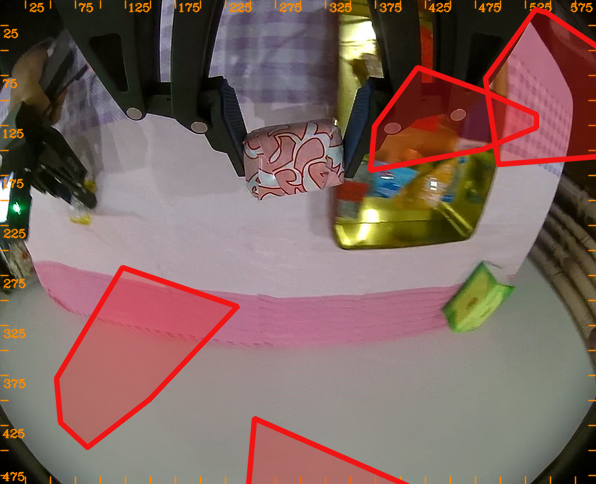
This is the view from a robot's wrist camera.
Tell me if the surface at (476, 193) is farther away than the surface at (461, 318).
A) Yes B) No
B
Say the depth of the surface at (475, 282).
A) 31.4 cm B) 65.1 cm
A
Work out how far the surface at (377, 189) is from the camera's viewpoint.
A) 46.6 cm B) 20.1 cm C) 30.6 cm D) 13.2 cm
B
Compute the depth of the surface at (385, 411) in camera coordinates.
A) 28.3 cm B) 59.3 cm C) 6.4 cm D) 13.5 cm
A
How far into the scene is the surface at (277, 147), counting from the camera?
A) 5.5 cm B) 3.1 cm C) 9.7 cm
C
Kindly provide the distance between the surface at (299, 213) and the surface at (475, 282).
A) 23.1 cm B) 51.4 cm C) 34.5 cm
C
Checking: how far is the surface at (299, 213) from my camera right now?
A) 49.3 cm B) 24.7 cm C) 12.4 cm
B
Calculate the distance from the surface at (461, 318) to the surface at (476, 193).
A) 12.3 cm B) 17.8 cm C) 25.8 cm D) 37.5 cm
C
